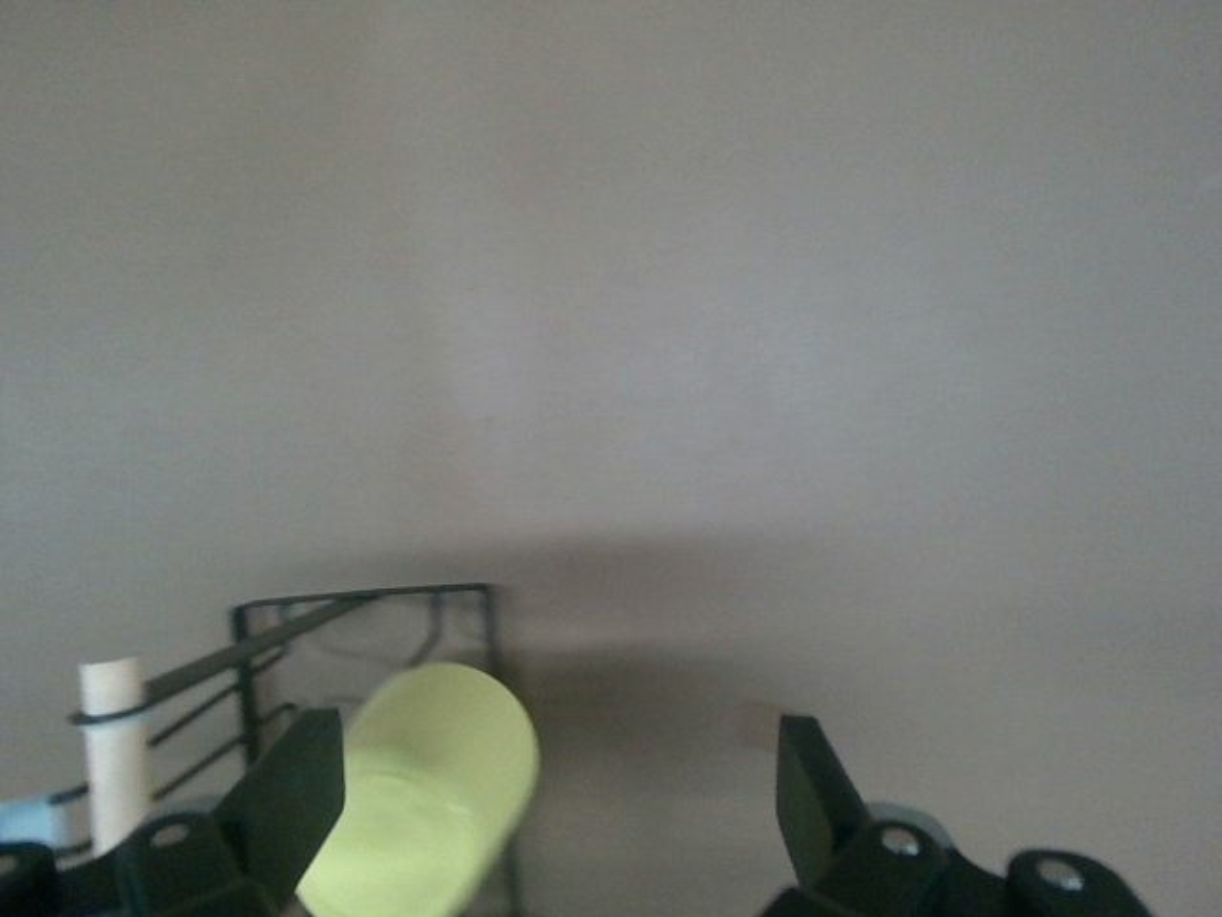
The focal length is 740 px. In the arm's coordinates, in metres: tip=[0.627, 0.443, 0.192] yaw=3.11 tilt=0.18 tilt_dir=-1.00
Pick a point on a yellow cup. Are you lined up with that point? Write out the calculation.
Yellow cup: pixel (424, 793)
Spot straight below the gripper: (631, 597)
Error right in the image ≈ -0.045 m
Error up in the image ≈ -0.030 m
Image right, in the arm's axes = (cos(yaw), sin(yaw)) = (cos(3.11), sin(3.11)) = (-1.000, 0.032)
Image up, in the arm's axes = (-sin(yaw), cos(yaw)) = (-0.032, -1.000)
Move = error right × image right + error up × image up = -0.045 × (-1.000, 0.032) + (-0.030) × (-0.032, -1.000) = (0.046, 0.029) m
Goal = tip + move = (0.627, 0.443) + (0.046, 0.029) = (0.673, 0.472) m
Length of the move = √(0.046² + 0.029²) = 0.054 m
Lined up (within 0.02 m)? 0.054 ≥ 0.02, so no
